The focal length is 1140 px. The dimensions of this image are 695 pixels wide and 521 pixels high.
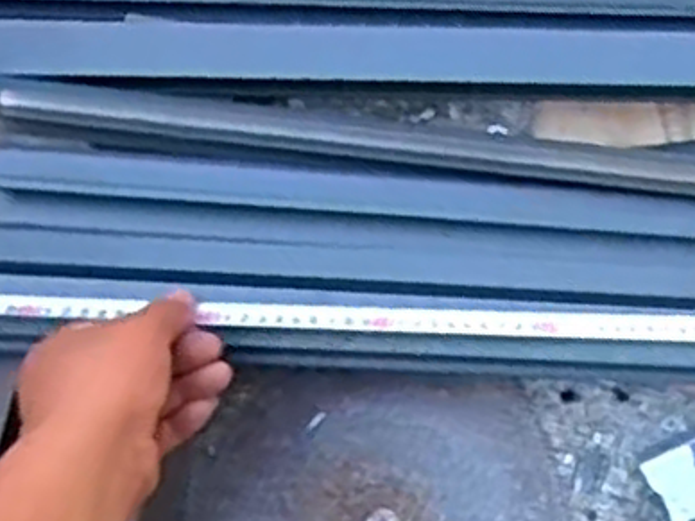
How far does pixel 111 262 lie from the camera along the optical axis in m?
0.75

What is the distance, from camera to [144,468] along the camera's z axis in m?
0.56

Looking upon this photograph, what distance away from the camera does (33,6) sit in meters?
0.87

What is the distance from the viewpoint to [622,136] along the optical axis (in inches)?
30.64

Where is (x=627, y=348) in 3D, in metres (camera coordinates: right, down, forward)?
(0.170, 0.053, 0.673)

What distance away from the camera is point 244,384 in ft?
2.63

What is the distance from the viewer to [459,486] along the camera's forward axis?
0.75 meters

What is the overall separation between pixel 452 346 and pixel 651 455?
16.2 centimetres

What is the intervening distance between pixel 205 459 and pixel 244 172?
192 mm

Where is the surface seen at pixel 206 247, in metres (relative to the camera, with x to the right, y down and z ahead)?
(-0.086, -0.008, 0.757)

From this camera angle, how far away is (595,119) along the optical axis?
0.79 m

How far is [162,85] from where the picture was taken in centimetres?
80.9

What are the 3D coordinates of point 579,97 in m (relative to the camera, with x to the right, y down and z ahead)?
(0.166, -0.115, 0.797)

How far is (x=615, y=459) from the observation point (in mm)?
744
